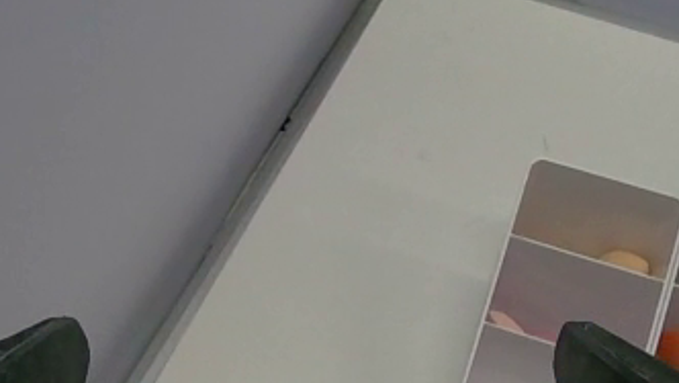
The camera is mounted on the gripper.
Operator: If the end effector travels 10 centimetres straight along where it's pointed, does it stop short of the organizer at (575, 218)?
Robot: yep
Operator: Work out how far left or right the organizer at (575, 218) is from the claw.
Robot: 0.147 metres to the right
